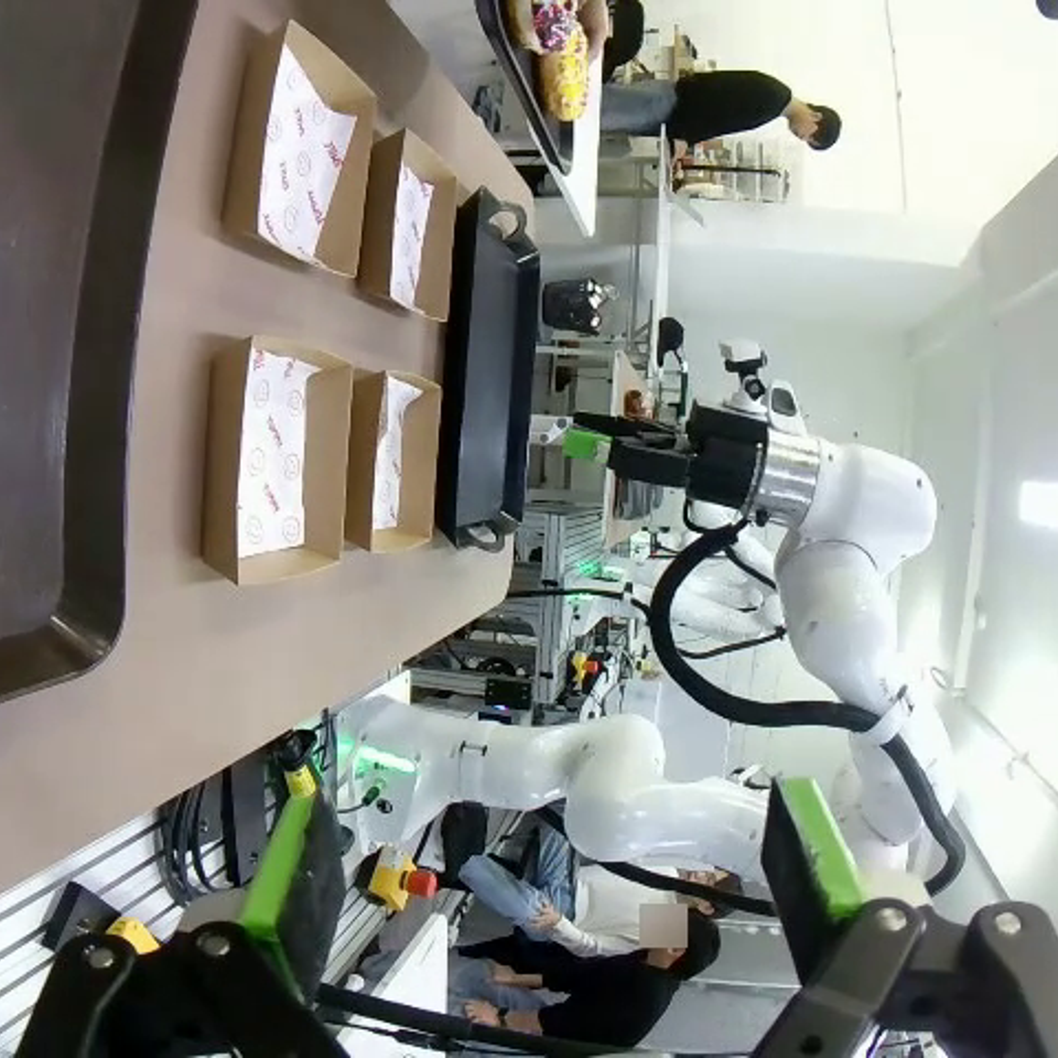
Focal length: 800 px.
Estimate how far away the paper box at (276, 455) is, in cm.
52.3
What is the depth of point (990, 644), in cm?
365.5
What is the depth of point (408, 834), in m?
1.05
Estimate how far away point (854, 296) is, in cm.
453.5
